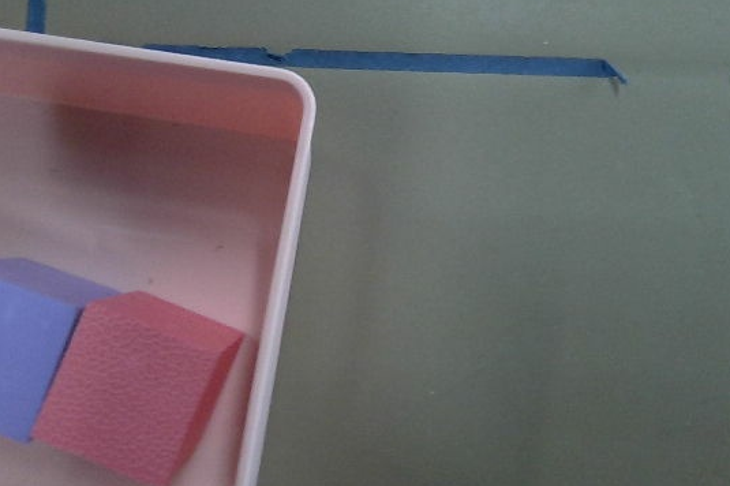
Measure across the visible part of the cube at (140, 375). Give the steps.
Actual size ≈ 8.1 cm
Edges: (104, 465), (171, 303)
Size in pixels = √((171 − 104)² + (465 − 303)²) = 175 px
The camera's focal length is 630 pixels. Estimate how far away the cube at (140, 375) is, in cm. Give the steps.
Distance = focal length × actual size / size in pixels = 630 × 8.1 / 175 = 29.2 cm
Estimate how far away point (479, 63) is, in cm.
34.1
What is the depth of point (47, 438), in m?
0.267
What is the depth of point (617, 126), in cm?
34.0
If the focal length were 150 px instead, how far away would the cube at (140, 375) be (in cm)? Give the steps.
Distance = focal length × actual size / size in pixels = 150 × 8.1 / 175 = 6.9 cm
